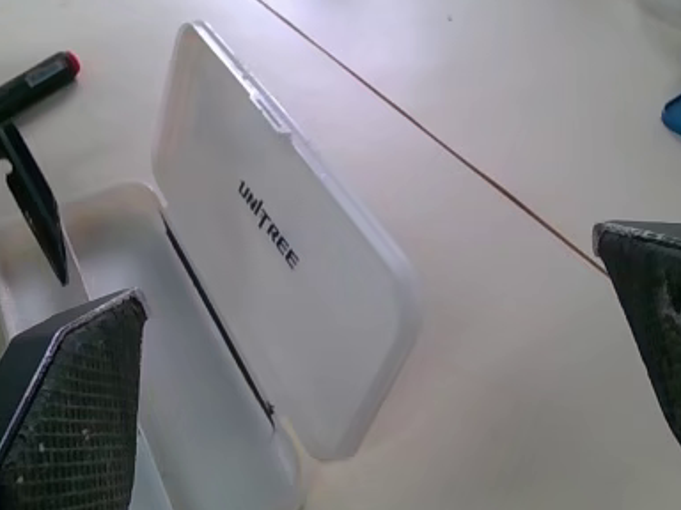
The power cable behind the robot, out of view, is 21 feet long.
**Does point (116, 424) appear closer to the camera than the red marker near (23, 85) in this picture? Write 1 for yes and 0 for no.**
1

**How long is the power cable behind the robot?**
21 feet

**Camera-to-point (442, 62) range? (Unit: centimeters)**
~46.6 centimetres

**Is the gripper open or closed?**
It is open.

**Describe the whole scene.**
A translucent white plastic case with UNITREE printed on its lid lies open on a pale surface with a thin brown line across it. A dark pen-like object with a red end is at the upper left, and part of a blue object shows at the right edge. Two dark gripper fingers with textured pads reach in from the left and right sides.

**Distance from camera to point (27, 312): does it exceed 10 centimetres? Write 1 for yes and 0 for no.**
1

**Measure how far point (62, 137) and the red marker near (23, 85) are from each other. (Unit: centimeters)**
~5.5 centimetres

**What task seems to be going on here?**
The robot seems to be putting things into a container or taking them out.

